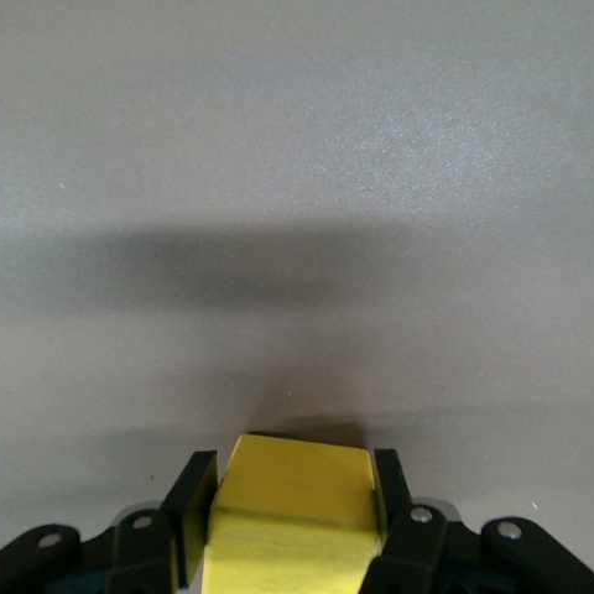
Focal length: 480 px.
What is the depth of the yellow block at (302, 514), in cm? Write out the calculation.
Real size ~ 4.6 cm
Endpoints: (210, 514), (375, 514)
Size in pixels = 375 - 210 = 165 px
Depth = focal length * real size / size in pixels = 480 * 4.6 / 165 = 13.4 cm
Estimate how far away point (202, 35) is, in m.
0.154
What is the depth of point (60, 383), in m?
0.177
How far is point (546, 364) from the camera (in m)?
0.173
